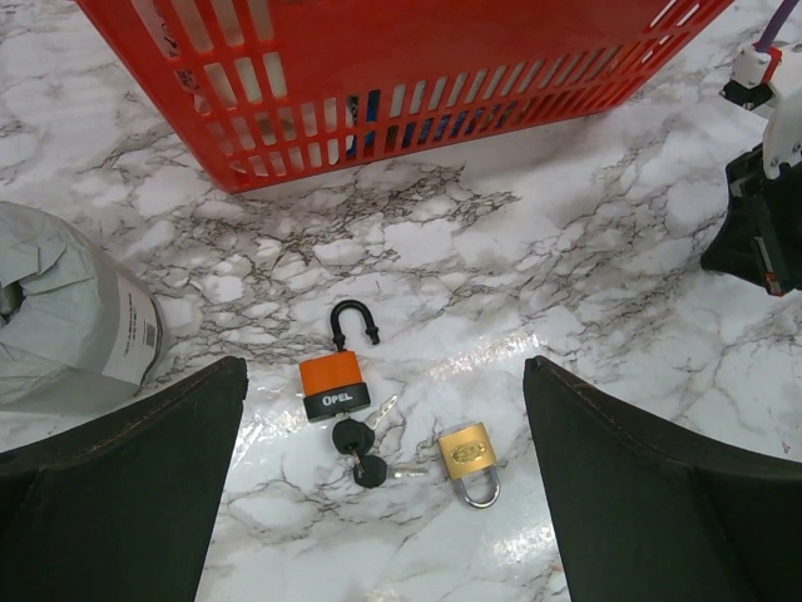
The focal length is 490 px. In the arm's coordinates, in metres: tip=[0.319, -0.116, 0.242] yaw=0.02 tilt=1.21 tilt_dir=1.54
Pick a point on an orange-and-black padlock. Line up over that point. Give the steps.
Orange-and-black padlock: pixel (335, 389)
Going straight down, the gripper lands at: (357, 429)
Offset right in the image ≈ -0.017 m
Offset up in the image ≈ 0.026 m
Image right, in the arm's axes = (cos(yaw), sin(yaw)) = (cos(0.02), sin(0.02)) = (1.000, 0.020)
Image up, in the arm's axes = (-sin(yaw), cos(yaw)) = (-0.020, 1.000)
Move = offset right · image right + offset up · image up = -0.017 · (1.000, 0.020) + 0.026 · (-0.020, 1.000) = (-0.018, 0.026) m
New position = tip + move = (0.319, -0.116) + (-0.018, 0.026) = (0.301, -0.090) m
Length of the move = √((-0.018)² + 0.026²) = 0.032 m
Lined up already (within 0.02 m)? 0.032 ≥ 0.02, so no
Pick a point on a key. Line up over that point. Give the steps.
Key: pixel (374, 473)
Going straight down, the gripper lands at: (357, 429)
Offset right in the image ≈ 0.012 m
Offset up in the image ≈ -0.029 m
Image right, in the arm's axes = (cos(yaw), sin(yaw)) = (cos(0.02), sin(0.02)) = (1.000, 0.020)
Image up, in the arm's axes = (-sin(yaw), cos(yaw)) = (-0.020, 1.000)
Move = offset right · image right + offset up · image up = 0.012 · (1.000, 0.020) + (-0.029) · (-0.020, 1.000) = (0.013, -0.029) m
New position = tip + move = (0.319, -0.116) + (0.013, -0.029) = (0.332, -0.145) m
Length of the move = √(0.013² + (-0.029)²) = 0.032 m
Lined up already (within 0.02 m)? 0.032 ≥ 0.02, so no
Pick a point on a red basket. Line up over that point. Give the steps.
Red basket: pixel (296, 88)
Going straight down, the gripper lands at: (357, 429)
Offset right in the image ≈ -0.047 m
Offset up in the image ≈ 0.185 m
Image right, in the arm's axes = (cos(yaw), sin(yaw)) = (cos(0.02), sin(0.02)) = (1.000, 0.020)
Image up, in the arm's axes = (-sin(yaw), cos(yaw)) = (-0.020, 1.000)
Move = offset right · image right + offset up · image up = -0.047 · (1.000, 0.020) + 0.185 · (-0.020, 1.000) = (-0.051, 0.184) m
New position = tip + move = (0.319, -0.116) + (-0.051, 0.184) = (0.268, 0.068) m
Length of the move = √((-0.051)² + 0.184²) = 0.191 m
Lined up already (within 0.02 m)? 0.191 ≥ 0.02, so no
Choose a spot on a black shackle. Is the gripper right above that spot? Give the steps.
Black shackle: pixel (348, 304)
Going straight down, the gripper lands at: (357, 429)
Offset right in the image ≈ -0.010 m
Offset up in the image ≈ 0.095 m
Image right, in the arm's axes = (cos(yaw), sin(yaw)) = (cos(0.02), sin(0.02)) = (1.000, 0.020)
Image up, in the arm's axes = (-sin(yaw), cos(yaw)) = (-0.020, 1.000)
Move = offset right · image right + offset up · image up = -0.010 · (1.000, 0.020) + 0.095 · (-0.020, 1.000) = (-0.012, 0.095) m
New position = tip + move = (0.319, -0.116) + (-0.012, 0.095) = (0.307, -0.021) m
Length of the move = √((-0.012)² + 0.095²) = 0.096 m
Lined up (within 0.02 m)? 0.096 ≥ 0.02, so no
